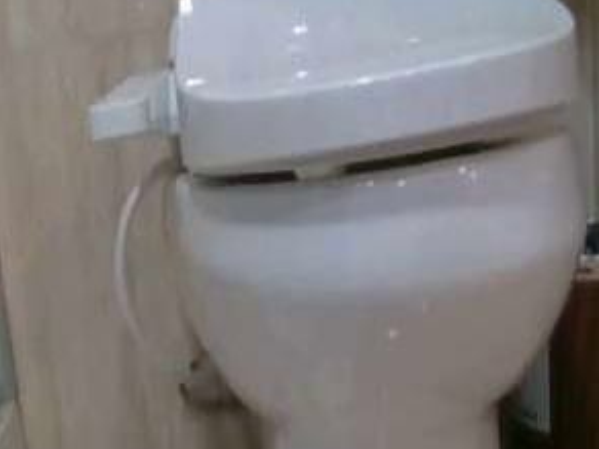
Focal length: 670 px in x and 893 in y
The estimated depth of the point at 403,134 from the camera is 49.8 cm.
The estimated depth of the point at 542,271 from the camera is 56.1 cm.
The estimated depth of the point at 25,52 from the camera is 115.1 cm.
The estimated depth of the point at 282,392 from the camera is 61.2 cm.
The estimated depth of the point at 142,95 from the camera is 71.8 cm.
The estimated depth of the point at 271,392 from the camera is 62.5 cm.
